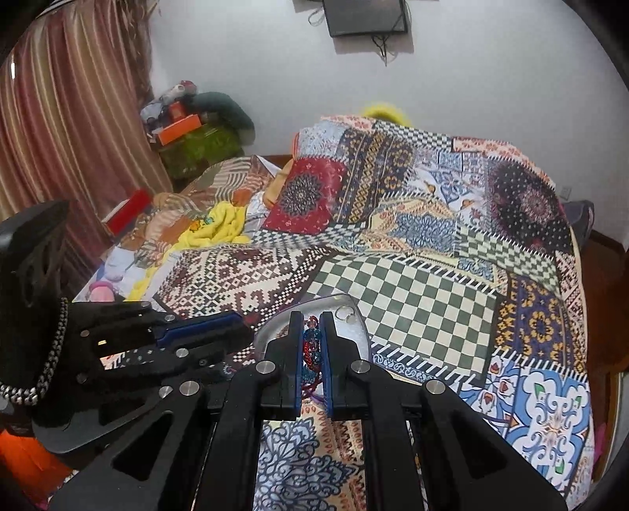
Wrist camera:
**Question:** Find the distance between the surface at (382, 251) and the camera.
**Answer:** Close to 29.7 cm.

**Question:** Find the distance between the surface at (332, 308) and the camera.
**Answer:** Close to 22.2 cm.

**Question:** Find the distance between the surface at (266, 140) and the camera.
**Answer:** Close to 157.3 cm.

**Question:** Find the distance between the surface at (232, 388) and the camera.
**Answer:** Close to 6.7 cm.

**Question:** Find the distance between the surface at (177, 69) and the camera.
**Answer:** Close to 128.3 cm.

